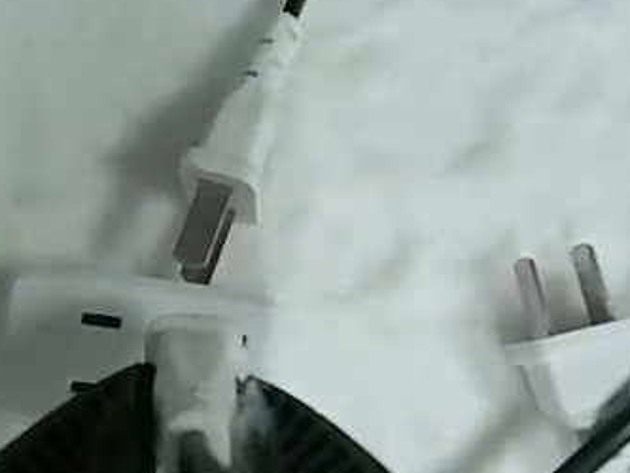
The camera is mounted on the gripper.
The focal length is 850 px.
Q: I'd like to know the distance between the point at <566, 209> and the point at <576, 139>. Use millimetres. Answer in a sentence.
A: A straight line from the point at <566, 209> to the point at <576, 139> would be 14 mm long.
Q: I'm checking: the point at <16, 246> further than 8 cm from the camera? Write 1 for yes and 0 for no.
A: 1
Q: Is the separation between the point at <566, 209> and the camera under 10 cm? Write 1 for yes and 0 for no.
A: 0
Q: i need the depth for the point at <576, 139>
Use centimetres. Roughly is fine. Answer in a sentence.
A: Seen from the camera, the point at <576, 139> lies at a depth of 17 cm.
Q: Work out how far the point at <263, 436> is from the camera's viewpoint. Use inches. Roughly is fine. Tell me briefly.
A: The depth of the point at <263, 436> is 5 in.
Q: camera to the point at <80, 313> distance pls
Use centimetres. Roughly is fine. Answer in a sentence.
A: Along the camera's viewing axis, the point at <80, 313> is 14 cm out.
